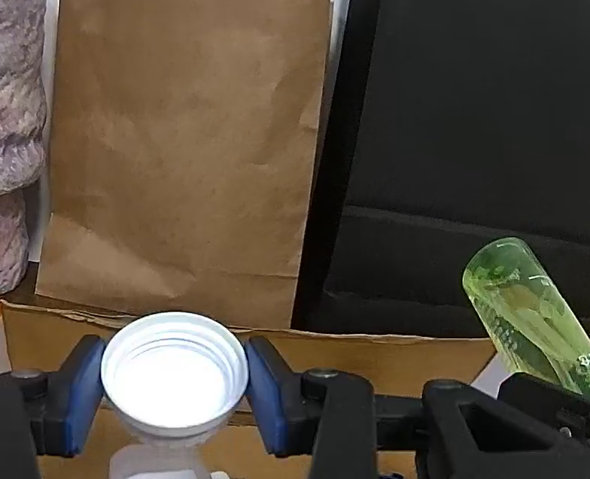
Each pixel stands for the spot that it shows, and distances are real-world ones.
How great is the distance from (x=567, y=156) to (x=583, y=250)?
7.8 cm

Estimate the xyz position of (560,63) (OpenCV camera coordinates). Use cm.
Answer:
(19.3, -11.8, 35.3)

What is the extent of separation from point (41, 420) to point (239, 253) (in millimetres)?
326

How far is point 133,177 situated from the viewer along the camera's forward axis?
0.400m

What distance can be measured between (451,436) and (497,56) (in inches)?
12.78

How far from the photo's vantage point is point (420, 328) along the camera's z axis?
41.4cm

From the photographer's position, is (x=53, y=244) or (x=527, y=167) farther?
(x=53, y=244)

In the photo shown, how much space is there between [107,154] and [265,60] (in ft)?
0.445

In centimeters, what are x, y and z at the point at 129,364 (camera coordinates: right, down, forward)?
(-4.1, 3.2, 13.4)

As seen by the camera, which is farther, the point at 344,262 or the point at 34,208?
the point at 34,208

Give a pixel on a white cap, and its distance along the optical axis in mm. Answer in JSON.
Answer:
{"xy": [174, 379], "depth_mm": 133}

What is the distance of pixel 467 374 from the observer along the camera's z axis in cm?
36.6

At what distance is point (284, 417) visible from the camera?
0.338ft

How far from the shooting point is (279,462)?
31.6 centimetres

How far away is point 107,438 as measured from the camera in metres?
0.298

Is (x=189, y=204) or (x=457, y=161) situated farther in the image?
(x=189, y=204)

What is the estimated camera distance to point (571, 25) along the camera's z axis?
34.4 centimetres

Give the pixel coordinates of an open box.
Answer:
[60,334]

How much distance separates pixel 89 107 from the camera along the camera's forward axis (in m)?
0.391
